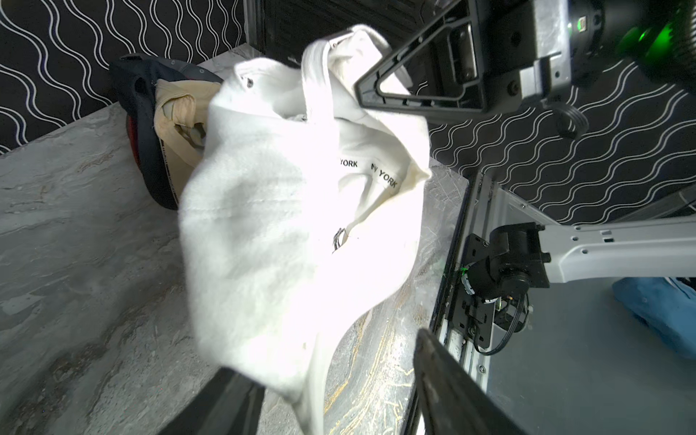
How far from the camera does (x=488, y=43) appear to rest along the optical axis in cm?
15.8

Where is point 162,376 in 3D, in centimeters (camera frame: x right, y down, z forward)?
(-21.5, 19.1, 29.0)

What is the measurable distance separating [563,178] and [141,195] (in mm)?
831

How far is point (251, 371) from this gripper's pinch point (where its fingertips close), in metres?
0.03

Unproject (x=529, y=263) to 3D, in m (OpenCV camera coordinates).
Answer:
(0.261, 0.076, 0.340)

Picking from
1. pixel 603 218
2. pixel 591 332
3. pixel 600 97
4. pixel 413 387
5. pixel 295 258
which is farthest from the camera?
pixel 603 218

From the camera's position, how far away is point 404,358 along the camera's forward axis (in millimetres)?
367

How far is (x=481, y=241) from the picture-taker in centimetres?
50.7

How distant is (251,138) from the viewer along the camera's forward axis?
0.420 feet

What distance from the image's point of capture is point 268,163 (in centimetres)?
12.3

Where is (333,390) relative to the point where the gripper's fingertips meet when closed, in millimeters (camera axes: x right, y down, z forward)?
(-13, 181, 230)

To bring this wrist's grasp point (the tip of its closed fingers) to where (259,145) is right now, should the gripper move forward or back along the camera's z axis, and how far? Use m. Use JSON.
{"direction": "forward", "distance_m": 0.031}

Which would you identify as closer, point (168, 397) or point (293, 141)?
point (293, 141)

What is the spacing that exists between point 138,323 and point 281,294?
0.34 metres

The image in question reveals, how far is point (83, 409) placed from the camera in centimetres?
26.1

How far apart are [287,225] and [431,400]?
0.08m

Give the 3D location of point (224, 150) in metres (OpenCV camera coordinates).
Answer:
(-0.060, -0.026, 0.124)

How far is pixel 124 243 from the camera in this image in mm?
351

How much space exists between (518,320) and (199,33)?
863 millimetres

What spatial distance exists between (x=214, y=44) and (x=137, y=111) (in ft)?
1.40

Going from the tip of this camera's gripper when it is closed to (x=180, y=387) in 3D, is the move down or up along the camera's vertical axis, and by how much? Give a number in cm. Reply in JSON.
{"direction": "down", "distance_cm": 15.3}

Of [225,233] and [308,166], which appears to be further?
[308,166]

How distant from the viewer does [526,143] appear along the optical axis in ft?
1.77

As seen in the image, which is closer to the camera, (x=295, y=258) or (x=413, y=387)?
(x=295, y=258)

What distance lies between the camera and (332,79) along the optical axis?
15.9cm

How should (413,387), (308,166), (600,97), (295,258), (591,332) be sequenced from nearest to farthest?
(295,258) < (308,166) < (413,387) < (600,97) < (591,332)

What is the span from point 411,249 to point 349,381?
0.24m
